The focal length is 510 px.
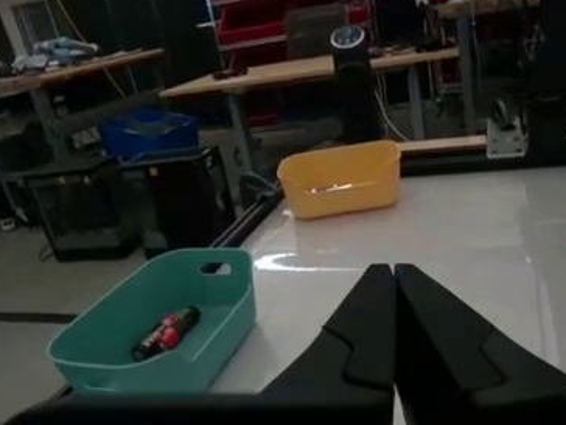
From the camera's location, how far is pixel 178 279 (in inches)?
18.75

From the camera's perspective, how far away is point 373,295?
8.7cm

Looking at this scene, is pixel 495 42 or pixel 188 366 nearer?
pixel 188 366

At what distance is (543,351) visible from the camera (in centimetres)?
33.2

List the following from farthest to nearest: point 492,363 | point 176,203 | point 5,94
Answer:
point 5,94 > point 176,203 > point 492,363

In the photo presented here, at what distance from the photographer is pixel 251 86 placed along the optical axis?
307.6 cm

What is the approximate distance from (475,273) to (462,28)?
2.522 meters

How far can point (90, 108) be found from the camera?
3993 millimetres

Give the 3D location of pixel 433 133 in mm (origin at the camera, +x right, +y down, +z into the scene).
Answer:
(1042, -550, 3389)

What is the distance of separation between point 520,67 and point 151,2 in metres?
4.344

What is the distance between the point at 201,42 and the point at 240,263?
13.546ft

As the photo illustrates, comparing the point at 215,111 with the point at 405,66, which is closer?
the point at 405,66

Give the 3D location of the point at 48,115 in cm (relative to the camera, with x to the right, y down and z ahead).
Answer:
(-154.7, -64.6, 352.9)

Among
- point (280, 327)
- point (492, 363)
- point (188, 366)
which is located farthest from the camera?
point (280, 327)

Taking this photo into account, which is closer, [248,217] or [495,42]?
[248,217]

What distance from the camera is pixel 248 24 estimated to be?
12.695ft

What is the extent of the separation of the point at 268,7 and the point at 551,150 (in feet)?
11.495

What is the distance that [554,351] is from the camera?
1.081 feet

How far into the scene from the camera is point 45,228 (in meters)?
3.133

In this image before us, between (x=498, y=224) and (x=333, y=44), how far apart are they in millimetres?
1365

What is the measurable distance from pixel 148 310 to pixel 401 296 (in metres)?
0.400

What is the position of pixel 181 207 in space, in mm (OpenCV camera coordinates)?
(-514, -25, 2665)

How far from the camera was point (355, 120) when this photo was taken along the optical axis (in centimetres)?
177.0
